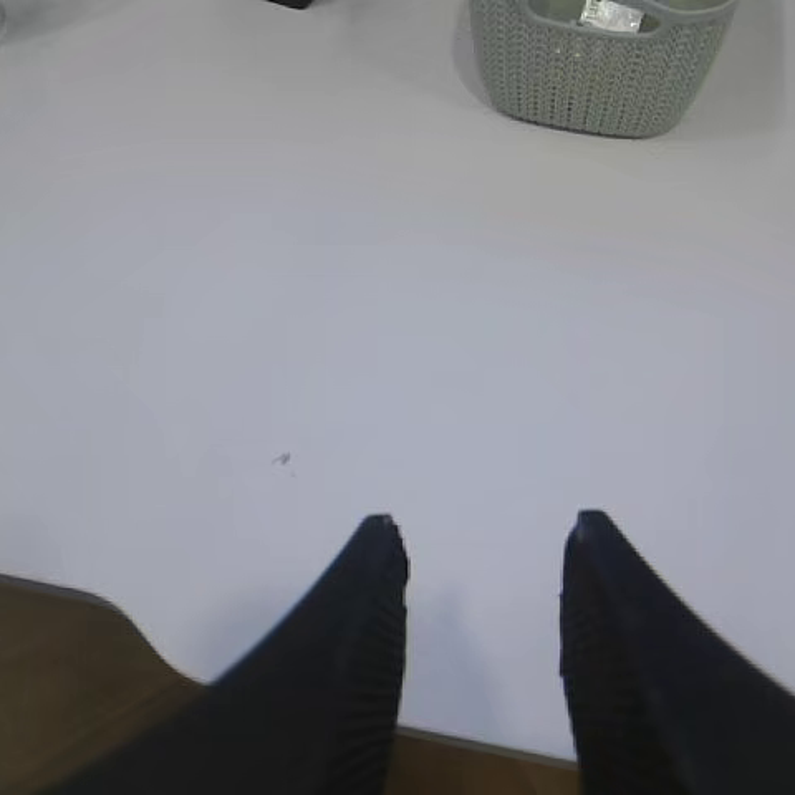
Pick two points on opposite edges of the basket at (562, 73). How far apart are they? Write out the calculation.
Actual span ≈ 12.9 cm
Edges: (481, 68), (708, 68)
Apparent span = 708 - 481 = 227 px
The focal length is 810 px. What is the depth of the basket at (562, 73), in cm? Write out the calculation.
Depth = focal length × actual span / apparent span = 810 × 12.9 / 227 = 46.0 cm
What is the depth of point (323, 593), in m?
0.093
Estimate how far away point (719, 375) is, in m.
0.401
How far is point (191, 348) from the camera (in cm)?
39.6
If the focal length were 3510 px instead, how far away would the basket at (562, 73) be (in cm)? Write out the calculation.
Depth = focal length × actual span / apparent span = 3510 × 12.9 / 227 = 199.5 cm
